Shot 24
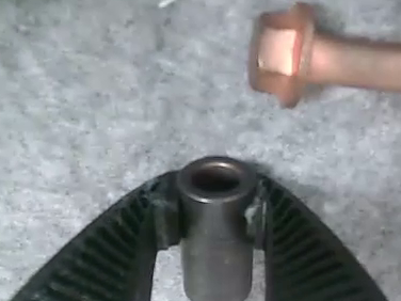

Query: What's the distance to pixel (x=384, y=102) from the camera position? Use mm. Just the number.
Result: 105
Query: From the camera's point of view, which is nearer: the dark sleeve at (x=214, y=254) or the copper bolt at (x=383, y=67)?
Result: copper bolt
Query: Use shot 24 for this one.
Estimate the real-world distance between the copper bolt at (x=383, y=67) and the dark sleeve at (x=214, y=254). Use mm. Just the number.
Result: 57
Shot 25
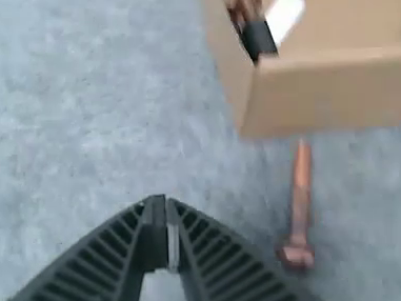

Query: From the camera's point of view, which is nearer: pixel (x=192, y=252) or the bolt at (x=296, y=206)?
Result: pixel (x=192, y=252)
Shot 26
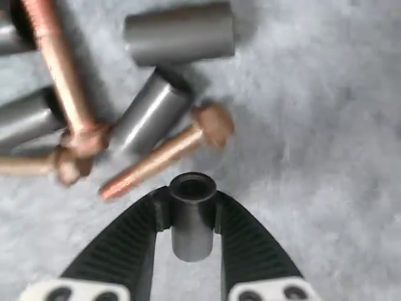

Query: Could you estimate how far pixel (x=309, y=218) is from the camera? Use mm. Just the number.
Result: 149
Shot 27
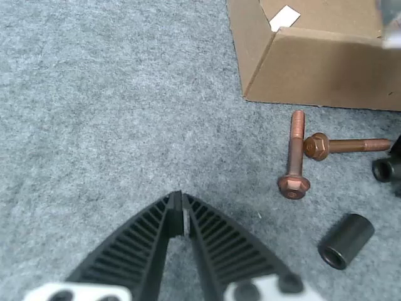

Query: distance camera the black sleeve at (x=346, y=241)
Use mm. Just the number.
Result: 173
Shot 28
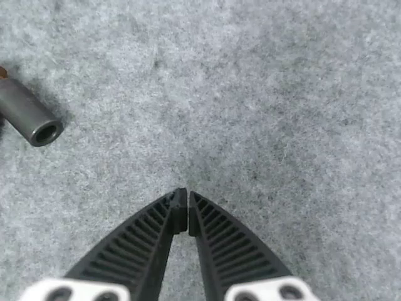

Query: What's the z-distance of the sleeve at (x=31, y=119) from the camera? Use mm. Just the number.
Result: 142
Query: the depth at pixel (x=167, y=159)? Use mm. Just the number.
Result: 150
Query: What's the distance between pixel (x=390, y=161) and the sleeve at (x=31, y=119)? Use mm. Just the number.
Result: 186
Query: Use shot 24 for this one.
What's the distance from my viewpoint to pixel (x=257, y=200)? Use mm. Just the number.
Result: 110
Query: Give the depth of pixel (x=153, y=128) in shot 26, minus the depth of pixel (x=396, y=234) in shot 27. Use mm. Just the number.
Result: -91
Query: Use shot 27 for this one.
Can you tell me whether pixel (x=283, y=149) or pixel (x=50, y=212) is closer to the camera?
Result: pixel (x=50, y=212)
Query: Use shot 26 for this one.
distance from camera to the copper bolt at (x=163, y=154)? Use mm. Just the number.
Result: 121
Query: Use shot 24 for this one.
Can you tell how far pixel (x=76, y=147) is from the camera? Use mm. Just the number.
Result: 122
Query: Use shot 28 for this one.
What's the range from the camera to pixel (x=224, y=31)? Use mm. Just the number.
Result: 163
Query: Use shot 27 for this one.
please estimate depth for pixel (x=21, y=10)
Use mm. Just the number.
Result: 233
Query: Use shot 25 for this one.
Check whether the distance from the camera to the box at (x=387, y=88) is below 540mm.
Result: Yep
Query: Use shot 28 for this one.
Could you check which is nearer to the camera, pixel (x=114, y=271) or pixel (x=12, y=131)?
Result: pixel (x=114, y=271)
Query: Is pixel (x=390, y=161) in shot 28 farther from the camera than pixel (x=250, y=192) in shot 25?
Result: Nope
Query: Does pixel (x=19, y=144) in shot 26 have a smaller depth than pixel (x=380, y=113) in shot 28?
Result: Yep
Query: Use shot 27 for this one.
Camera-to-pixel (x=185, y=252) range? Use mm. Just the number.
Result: 169
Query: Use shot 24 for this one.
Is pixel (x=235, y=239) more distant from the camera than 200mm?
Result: Nope
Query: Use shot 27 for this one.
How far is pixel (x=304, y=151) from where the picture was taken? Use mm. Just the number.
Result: 212
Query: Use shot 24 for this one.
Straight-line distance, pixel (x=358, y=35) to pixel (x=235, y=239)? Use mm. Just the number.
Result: 53
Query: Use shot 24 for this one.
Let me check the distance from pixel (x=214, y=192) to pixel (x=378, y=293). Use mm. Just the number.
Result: 39
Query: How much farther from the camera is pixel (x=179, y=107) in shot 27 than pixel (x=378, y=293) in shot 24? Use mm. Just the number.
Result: 129
